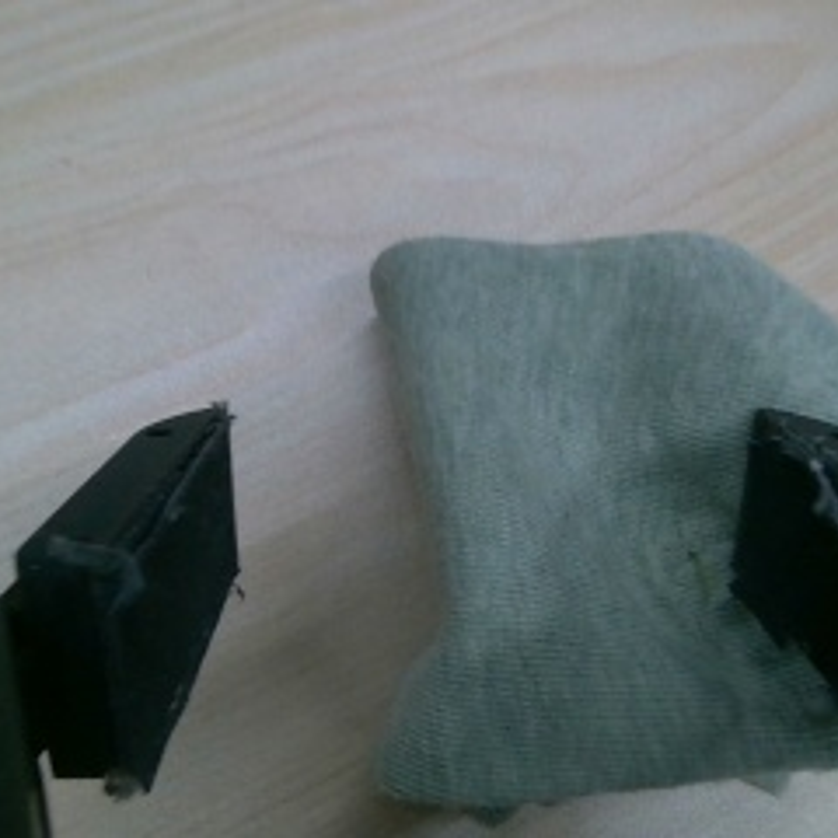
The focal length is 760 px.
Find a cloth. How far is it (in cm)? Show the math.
Pixel: (591, 357)
Edge pixels: (673, 235), (681, 780)
Apparent size = sqrt((681 - 673)^2 + (780 - 235)^2) = 545 px
True size: about 7.6 cm
Distance from the camera = focal length * true size / apparent size = 760 * 7.6 / 545 = 10.6 cm
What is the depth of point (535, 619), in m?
0.096
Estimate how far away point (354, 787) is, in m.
0.116
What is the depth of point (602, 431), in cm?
11.2
